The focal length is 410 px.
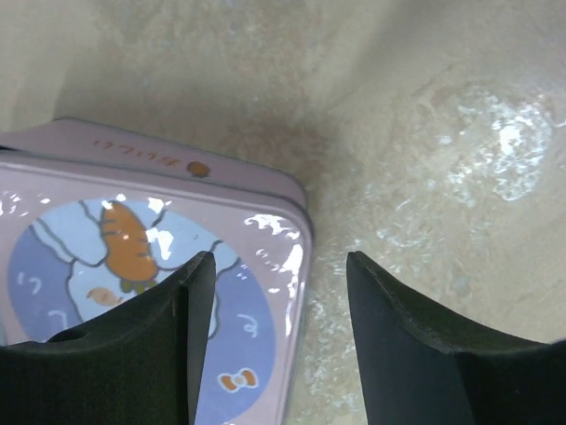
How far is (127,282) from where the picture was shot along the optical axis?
223 mm

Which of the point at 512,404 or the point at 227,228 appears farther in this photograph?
the point at 227,228

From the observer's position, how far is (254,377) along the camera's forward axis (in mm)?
231

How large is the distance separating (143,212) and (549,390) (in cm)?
18.9

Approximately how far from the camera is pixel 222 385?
239mm

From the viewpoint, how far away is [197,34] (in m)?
0.223

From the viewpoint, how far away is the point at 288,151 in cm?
23.9

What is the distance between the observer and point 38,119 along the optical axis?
0.268m

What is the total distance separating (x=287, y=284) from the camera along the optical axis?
204 mm

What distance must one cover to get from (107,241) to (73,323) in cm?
7.0

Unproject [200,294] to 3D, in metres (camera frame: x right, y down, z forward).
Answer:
(-0.024, 0.024, 0.119)

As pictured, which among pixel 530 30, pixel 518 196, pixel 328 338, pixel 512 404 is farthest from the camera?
pixel 328 338

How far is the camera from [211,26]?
0.721ft

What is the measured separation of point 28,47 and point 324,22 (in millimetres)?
183

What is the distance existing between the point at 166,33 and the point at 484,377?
233 mm

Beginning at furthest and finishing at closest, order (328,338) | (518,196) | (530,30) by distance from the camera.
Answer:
1. (328,338)
2. (518,196)
3. (530,30)

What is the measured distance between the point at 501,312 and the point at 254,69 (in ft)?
0.687

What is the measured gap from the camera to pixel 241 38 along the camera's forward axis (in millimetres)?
219

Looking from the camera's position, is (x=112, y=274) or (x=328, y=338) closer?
(x=112, y=274)

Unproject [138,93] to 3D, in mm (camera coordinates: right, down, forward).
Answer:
(-88, -72, 245)

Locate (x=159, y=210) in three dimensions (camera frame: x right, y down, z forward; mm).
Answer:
(-61, -1, 199)

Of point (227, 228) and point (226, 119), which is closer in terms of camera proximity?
point (227, 228)
